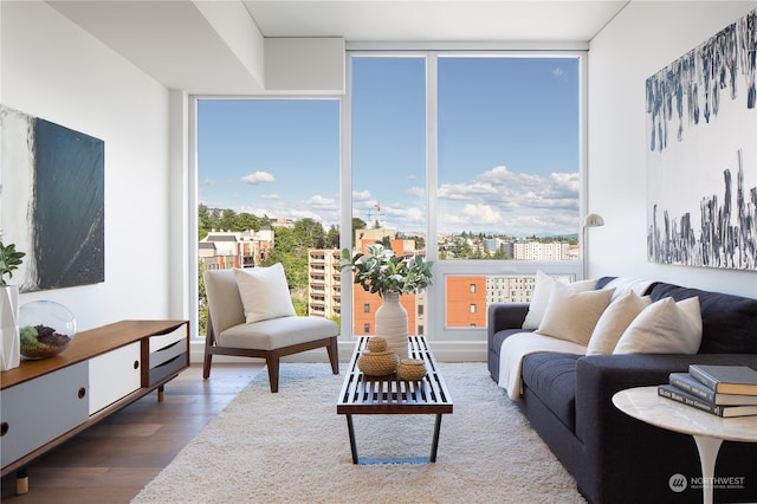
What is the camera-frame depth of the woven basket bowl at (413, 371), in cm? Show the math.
Opposite edges: (396, 370), (426, 370)
Physical size across the line of sight: about 15.4 cm
Apparent size = 426 - 396 = 30 px
Focal length: about 540 px
Distance = focal length * physical size / apparent size = 540 * 15.4 / 30 = 277.2 cm
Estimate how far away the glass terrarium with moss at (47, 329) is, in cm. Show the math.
Opposite edges: (46, 300), (46, 358)
Physical size across the line of sight: about 28.4 cm
Apparent size = 358 - 300 = 58 px
Distance = focal length * physical size / apparent size = 540 * 28.4 / 58 = 264.4 cm
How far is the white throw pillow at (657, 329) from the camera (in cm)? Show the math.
Opposite edges: (618, 340), (701, 339)
Physical size across the line of sight: about 36.2 cm
Apparent size = sqrt((701 - 618)^2 + (340 - 339)^2) = 83 px
Distance = focal length * physical size / apparent size = 540 * 36.2 / 83 = 235.5 cm
